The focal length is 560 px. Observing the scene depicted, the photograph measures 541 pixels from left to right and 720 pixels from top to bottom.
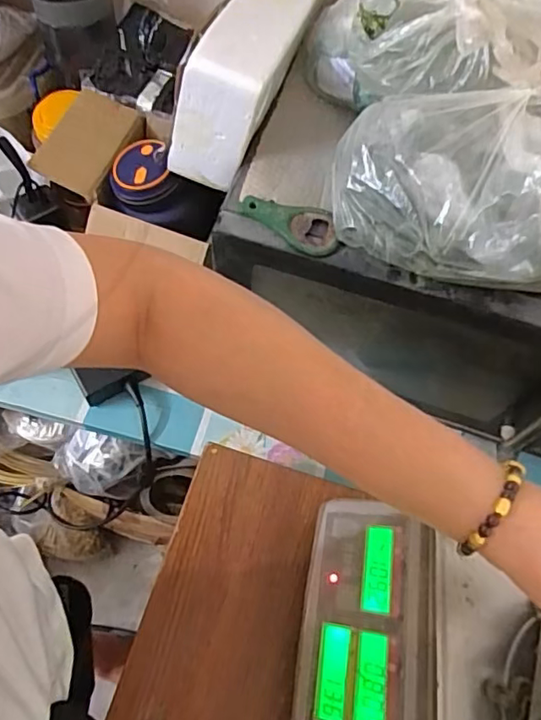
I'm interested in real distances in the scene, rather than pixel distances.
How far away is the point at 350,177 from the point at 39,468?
701mm

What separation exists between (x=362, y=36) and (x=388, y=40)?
0.036 meters

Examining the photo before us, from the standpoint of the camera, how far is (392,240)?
457 mm

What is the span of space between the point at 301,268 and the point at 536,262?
186 millimetres

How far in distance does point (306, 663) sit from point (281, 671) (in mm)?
53

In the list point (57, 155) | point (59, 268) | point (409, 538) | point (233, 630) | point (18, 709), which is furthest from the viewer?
point (57, 155)

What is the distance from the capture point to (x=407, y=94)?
1.458 ft

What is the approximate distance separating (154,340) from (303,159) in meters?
0.307

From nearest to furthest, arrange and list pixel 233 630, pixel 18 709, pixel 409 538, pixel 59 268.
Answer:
1. pixel 59 268
2. pixel 18 709
3. pixel 409 538
4. pixel 233 630

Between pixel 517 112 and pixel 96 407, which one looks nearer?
pixel 517 112

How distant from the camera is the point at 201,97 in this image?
0.483m

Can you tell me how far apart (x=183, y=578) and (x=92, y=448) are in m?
0.392

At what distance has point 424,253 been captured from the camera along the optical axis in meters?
0.451

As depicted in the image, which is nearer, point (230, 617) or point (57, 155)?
point (230, 617)

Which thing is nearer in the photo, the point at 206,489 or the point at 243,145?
the point at 243,145

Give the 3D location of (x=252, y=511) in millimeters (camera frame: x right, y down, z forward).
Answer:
(-21, 152, 573)

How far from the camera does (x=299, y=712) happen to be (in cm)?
45.8

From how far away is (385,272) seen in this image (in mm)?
486

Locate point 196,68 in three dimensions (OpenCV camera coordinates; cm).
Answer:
(-6.5, -25.0, 46.4)

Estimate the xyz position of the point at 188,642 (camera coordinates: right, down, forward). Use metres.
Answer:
(-0.078, 0.257, 0.518)

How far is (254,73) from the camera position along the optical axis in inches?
18.19

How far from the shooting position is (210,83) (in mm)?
470

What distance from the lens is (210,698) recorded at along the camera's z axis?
19.73 inches
